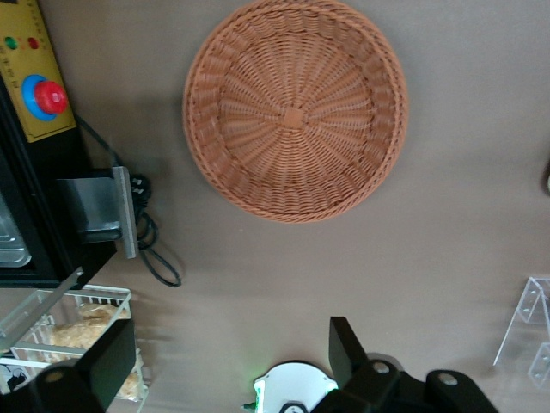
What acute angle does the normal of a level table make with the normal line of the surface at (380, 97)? 57°
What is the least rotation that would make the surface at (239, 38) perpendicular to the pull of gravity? 55°
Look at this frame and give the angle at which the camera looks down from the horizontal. 64°
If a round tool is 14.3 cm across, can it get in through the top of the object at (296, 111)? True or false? true
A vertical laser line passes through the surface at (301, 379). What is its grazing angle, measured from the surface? 83°
